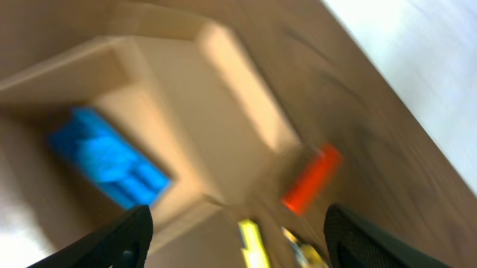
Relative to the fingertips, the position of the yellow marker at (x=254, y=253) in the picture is lower.
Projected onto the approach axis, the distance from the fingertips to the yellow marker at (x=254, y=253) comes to 14.1 centimetres.
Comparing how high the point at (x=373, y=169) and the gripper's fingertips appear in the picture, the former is higher.
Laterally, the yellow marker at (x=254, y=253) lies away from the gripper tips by 2.2 centimetres right.
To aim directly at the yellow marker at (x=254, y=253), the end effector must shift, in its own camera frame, down.
